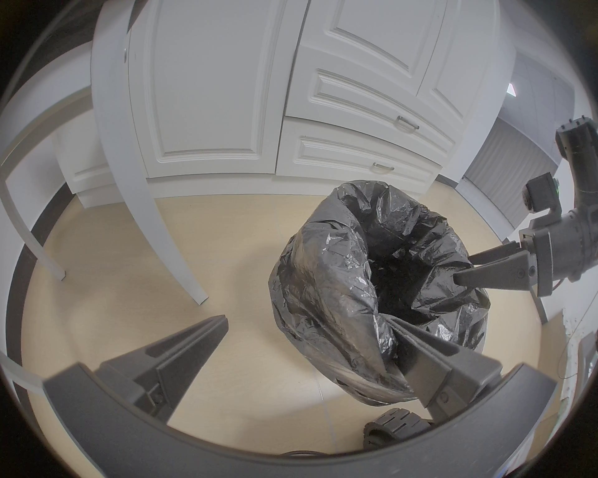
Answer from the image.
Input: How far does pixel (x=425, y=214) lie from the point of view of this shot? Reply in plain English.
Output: Pixel (x=425, y=214) appears at a camera distance of 194 millimetres.
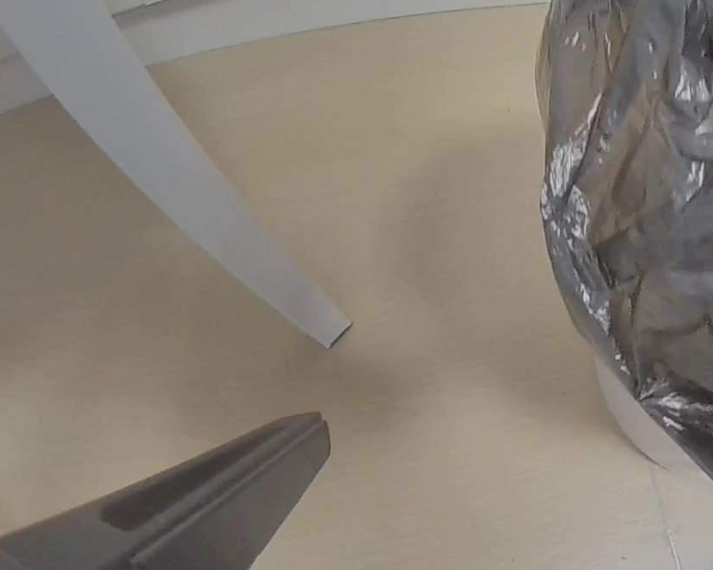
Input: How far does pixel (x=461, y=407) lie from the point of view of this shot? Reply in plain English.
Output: Pixel (x=461, y=407) appears at a camera distance of 288 millimetres.
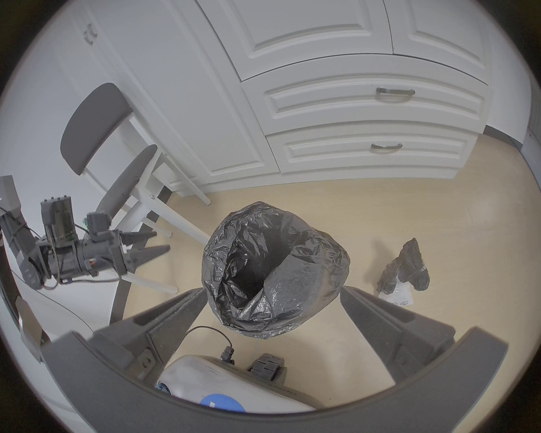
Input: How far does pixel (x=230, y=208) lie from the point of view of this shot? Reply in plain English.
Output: Pixel (x=230, y=208) appears at a camera distance of 717 millimetres.
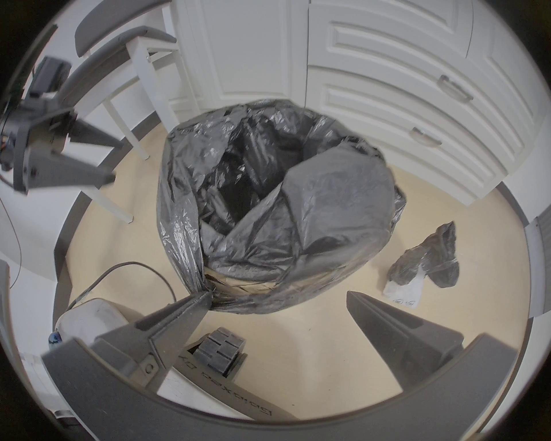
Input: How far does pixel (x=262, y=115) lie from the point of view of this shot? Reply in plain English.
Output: Pixel (x=262, y=115) appears at a camera distance of 187 millimetres.
